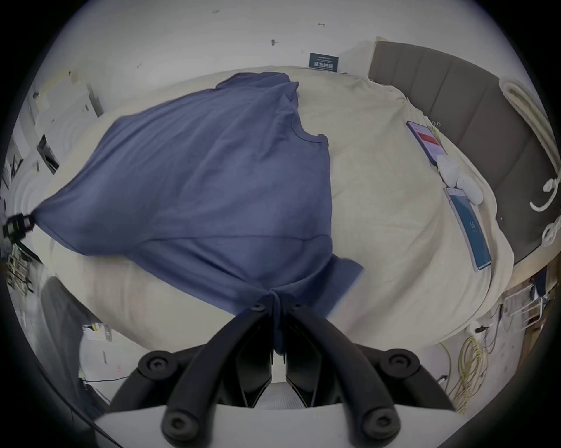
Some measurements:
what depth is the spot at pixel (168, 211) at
0.166 metres.
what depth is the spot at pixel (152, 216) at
0.163 metres.
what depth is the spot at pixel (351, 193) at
0.175 metres.
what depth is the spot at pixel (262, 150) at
0.203 metres.
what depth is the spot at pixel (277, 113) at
0.245 metres.
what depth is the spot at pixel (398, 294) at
0.121 metres.
